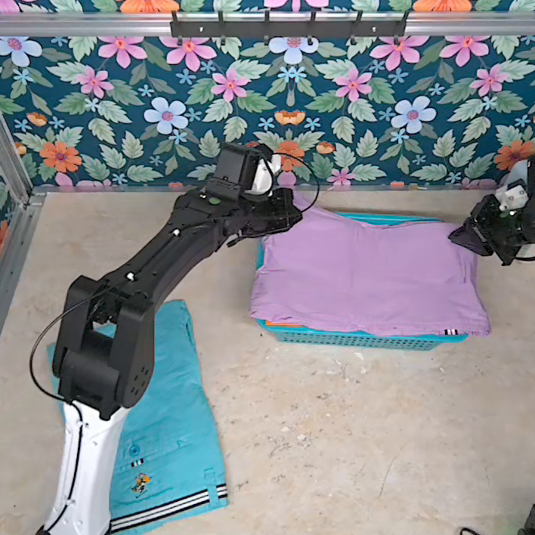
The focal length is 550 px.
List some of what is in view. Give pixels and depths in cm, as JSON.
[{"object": "black hook rail", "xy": [221, 29], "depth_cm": 94.3}]
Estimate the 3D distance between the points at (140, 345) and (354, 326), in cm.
41.9
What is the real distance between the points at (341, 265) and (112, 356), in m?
0.514
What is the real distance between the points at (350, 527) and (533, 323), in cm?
49.9
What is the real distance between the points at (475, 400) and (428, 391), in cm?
8.1
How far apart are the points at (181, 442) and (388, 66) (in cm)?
75.9
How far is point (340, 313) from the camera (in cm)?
89.1
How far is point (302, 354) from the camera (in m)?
0.974
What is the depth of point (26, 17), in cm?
95.6
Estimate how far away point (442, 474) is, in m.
0.852
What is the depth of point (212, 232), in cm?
70.5
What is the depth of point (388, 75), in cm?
105.5
